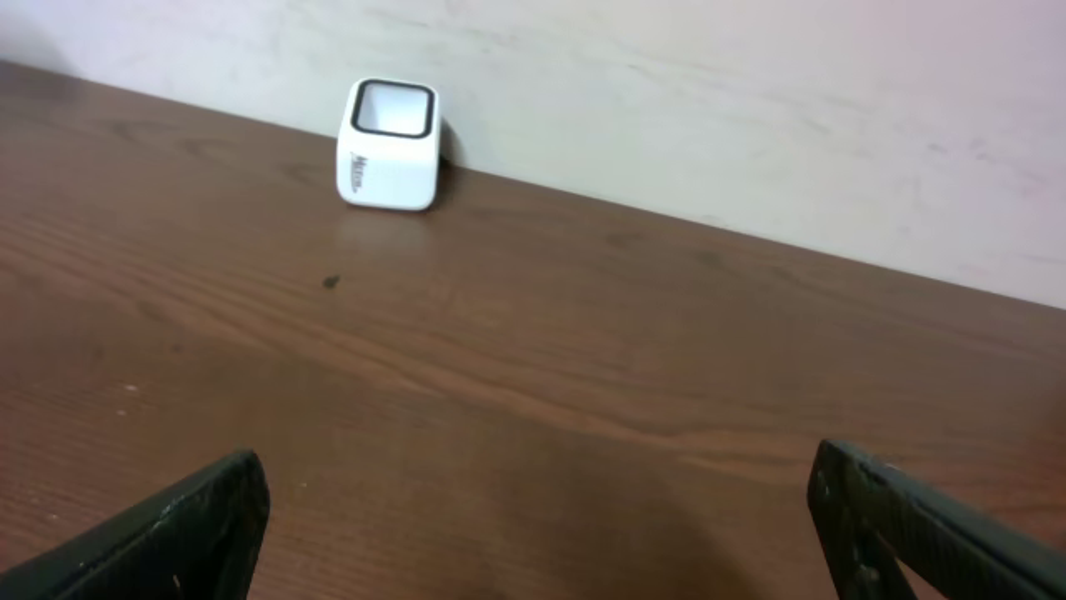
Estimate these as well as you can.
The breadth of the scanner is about 89 mm.
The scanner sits 469 mm from the camera.
